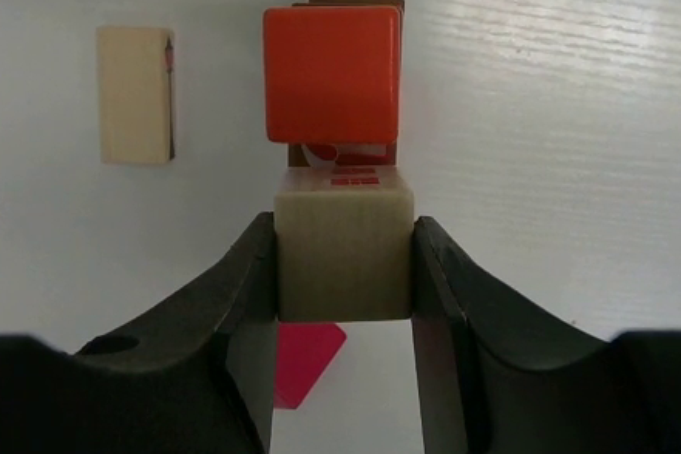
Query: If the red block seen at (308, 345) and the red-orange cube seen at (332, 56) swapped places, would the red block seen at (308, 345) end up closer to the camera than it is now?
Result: yes
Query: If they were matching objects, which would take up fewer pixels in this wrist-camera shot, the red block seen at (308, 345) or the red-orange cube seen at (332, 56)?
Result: the red block
